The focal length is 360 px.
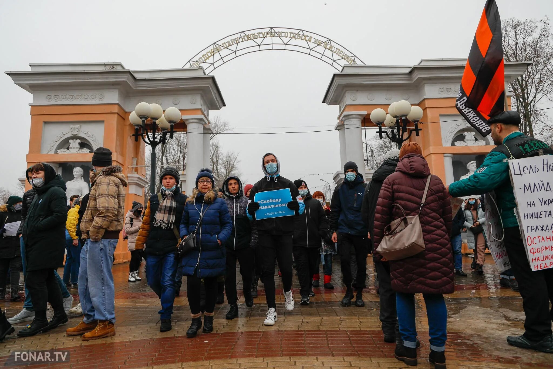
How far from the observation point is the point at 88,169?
1573 cm

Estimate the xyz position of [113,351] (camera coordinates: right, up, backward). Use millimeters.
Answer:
(-1688, -1734, -3719)

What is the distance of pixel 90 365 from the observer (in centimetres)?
336

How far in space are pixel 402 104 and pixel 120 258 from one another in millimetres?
12590

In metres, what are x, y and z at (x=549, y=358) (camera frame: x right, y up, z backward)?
(2.40, -1.53, -3.16)

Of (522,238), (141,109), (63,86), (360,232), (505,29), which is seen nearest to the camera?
(522,238)

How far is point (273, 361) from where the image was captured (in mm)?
3238

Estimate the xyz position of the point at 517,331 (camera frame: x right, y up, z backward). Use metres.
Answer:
(2.64, -1.61, -3.93)

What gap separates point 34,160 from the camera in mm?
15422

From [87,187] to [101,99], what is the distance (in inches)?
158

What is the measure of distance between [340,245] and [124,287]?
526 centimetres

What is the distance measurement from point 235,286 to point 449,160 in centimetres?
1424

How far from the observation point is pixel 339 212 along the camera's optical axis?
18.4 ft

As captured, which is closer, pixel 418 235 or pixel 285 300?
pixel 418 235

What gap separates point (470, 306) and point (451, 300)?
0.42 meters

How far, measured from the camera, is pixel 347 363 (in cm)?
317

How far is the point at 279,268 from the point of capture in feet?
16.0

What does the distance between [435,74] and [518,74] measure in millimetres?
3735

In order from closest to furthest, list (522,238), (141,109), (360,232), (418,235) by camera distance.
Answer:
(418,235)
(522,238)
(360,232)
(141,109)

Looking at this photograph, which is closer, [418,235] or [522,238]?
[418,235]

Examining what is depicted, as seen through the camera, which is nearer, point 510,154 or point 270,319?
point 510,154

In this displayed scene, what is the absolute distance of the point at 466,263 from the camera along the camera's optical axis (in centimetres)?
1127

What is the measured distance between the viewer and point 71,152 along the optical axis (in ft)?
51.8
